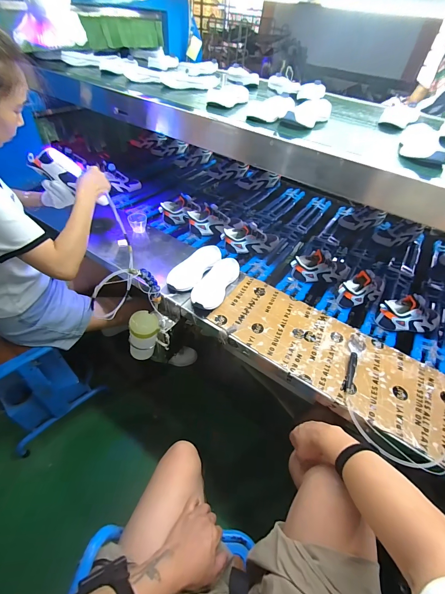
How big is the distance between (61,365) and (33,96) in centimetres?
92.4

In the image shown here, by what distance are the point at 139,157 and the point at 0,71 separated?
92.2 centimetres

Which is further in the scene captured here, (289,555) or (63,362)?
(63,362)

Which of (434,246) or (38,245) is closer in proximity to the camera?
(38,245)

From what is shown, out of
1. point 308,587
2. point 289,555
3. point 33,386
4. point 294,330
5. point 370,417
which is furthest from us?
point 33,386

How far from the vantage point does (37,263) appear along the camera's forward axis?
2.016 ft

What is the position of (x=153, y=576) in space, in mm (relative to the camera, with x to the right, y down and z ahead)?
(-98, 396, 387)

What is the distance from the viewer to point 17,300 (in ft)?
2.48

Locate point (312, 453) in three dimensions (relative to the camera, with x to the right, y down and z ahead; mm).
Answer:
(172, 298, 520)

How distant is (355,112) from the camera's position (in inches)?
33.04

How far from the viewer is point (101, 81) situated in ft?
2.84

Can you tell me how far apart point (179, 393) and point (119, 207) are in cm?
81.1

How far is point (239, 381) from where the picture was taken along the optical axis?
1.20 metres

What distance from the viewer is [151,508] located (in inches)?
20.21

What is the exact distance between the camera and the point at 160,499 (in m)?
0.53

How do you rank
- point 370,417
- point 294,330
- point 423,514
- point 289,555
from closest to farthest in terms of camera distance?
1. point 423,514
2. point 289,555
3. point 370,417
4. point 294,330

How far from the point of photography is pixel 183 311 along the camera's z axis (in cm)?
78.5

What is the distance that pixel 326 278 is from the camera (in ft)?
2.92

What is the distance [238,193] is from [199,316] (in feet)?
2.59

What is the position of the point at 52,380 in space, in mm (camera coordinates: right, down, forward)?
(-585, 286, 938)

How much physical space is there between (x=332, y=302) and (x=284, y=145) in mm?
458

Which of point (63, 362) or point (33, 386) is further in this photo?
point (63, 362)

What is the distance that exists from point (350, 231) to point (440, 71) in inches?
25.96
